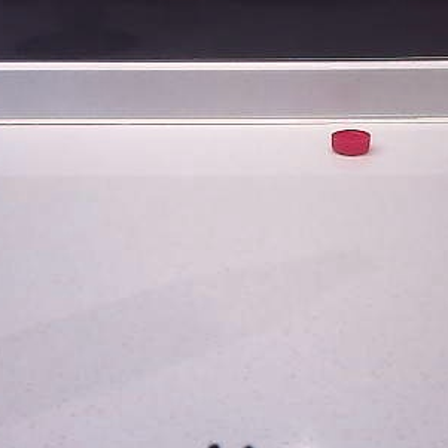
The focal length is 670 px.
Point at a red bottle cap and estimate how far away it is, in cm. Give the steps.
Position in the image: (350, 143)
Edge pixels: (332, 142), (369, 142)
Size in the image = 369 - 332 = 37 px
True size ≈ 3.2 cm
Distance = focal length * true size / size in the image = 670 * 3.2 / 37 = 57.9 cm
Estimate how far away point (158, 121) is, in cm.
64.8
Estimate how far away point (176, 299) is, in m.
0.364
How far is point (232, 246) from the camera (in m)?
0.420
